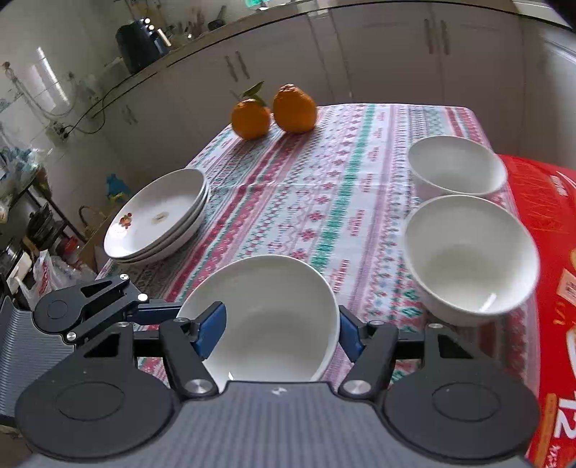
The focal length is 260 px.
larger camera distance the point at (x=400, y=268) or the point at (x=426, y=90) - the point at (x=426, y=90)
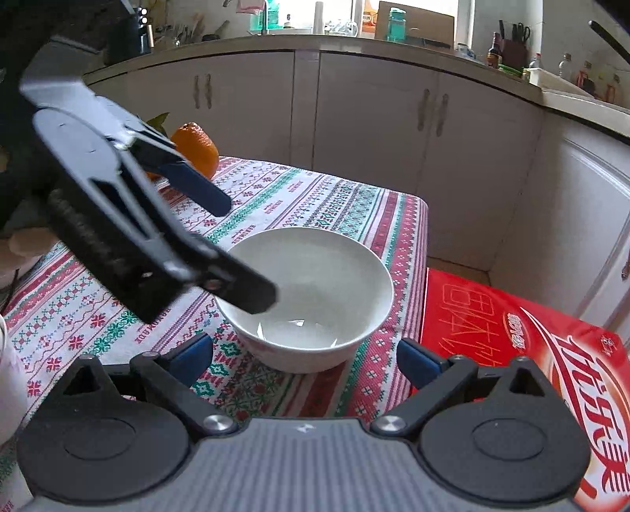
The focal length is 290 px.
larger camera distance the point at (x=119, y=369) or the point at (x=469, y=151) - the point at (x=469, y=151)
